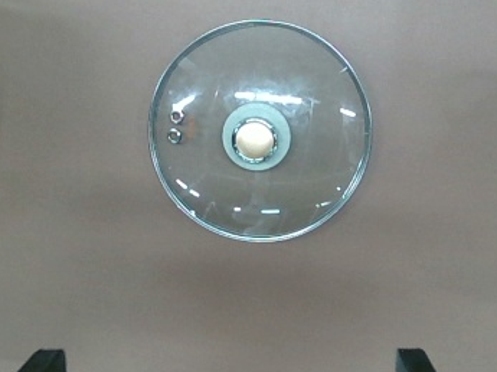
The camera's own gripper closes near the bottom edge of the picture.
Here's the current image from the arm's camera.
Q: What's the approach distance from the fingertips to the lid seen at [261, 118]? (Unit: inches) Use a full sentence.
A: The forward distance from the fingertips along the tool axis to the lid seen at [261, 118] is 16.0 inches.
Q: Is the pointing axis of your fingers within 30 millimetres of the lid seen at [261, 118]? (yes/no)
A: No
